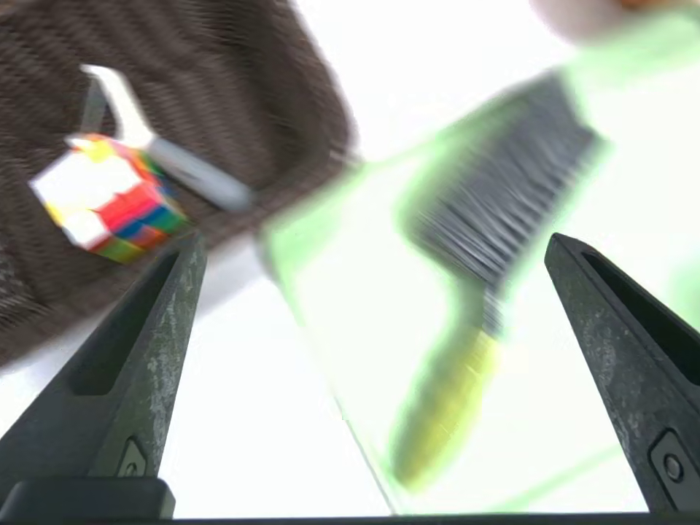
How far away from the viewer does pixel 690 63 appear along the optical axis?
0.362 meters

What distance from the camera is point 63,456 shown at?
6.3 cm

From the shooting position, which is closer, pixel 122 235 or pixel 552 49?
pixel 122 235

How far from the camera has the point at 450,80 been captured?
37.2 cm

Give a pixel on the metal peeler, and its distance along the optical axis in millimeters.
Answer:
(189, 172), 327 millimeters

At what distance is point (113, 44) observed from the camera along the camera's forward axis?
33.0 cm

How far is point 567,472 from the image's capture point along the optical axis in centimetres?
32.6

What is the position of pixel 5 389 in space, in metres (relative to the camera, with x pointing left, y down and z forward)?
(0.267, 0.099, 0.355)

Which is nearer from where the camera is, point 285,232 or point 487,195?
point 487,195

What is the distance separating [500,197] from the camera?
31.4 cm

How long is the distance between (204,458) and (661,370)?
1.087 ft

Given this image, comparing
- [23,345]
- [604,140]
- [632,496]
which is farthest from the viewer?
[604,140]

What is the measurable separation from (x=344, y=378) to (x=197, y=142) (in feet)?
0.695

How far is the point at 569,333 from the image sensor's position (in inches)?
13.31

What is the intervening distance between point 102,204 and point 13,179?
0.459 ft

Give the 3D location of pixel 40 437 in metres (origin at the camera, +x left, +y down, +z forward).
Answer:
(0.044, 0.025, 0.066)

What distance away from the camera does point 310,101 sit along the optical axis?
0.277 metres

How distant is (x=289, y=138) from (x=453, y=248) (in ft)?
0.482
